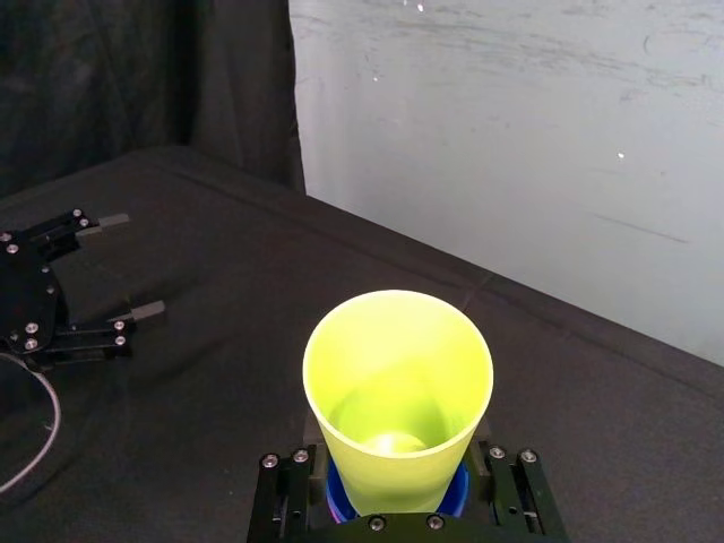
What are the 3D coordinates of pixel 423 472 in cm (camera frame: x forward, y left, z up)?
(13.8, -1.8, -6.0)

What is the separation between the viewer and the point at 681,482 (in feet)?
0.931

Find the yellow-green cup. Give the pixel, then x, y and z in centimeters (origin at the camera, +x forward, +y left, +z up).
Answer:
(396, 396), at (17.9, -1.2, -4.7)

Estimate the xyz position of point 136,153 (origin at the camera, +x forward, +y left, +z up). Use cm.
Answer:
(70.2, 36.5, 19.9)

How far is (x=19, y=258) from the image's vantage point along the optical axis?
0.869 ft

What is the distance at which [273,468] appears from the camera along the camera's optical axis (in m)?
0.147

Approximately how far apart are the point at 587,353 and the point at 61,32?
732mm

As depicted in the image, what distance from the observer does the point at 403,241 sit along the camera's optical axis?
19.67 inches

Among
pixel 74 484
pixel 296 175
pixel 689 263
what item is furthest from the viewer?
pixel 296 175

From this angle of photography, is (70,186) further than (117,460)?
Yes

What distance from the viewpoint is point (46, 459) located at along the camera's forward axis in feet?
1.002

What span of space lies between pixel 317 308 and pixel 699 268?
49.9 cm

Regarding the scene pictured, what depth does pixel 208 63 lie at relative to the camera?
28.40 inches

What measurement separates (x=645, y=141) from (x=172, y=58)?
683mm

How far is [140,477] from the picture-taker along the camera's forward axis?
294 millimetres

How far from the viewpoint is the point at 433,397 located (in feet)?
0.568

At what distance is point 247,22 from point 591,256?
633 mm

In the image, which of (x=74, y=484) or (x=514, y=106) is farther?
(x=514, y=106)
